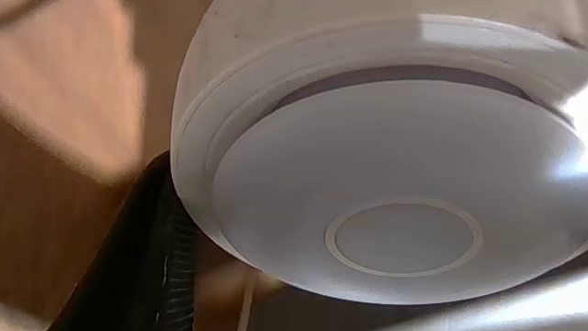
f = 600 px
Input: From the camera's viewpoint, is the surface at 31,51 closer in than the white dome at pixel 406,62? (Y/N)
Output: N.
Input: From the camera's viewpoint, is the surface at 411,39 closer in than the surface at 116,153? (Y/N)
Output: Y.
Input: From the camera's viewpoint, is the surface at 7,169 closer in than the surface at 500,39? (Y/N)
Output: N.
